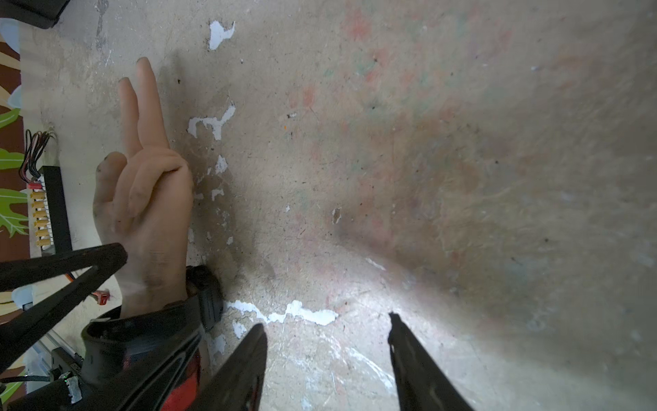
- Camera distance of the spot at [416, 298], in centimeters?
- 12.7 centimeters.
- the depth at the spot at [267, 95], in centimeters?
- 16.8 centimeters.
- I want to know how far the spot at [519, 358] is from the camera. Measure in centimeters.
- 10.7 centimeters.
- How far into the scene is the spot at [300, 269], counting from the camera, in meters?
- 0.161 meters.
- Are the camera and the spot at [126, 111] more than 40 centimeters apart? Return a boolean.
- False
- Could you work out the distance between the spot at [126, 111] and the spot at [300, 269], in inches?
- 7.7 inches.
